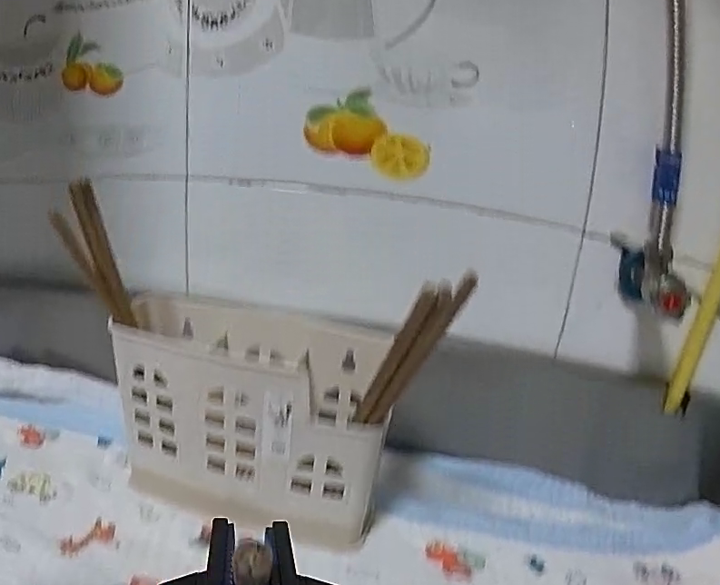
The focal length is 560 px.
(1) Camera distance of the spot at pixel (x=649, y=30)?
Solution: 37.1 cm
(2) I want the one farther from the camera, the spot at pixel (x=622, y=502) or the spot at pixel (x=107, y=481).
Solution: The spot at pixel (x=622, y=502)
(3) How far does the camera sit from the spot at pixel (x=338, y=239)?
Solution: 46.4 cm
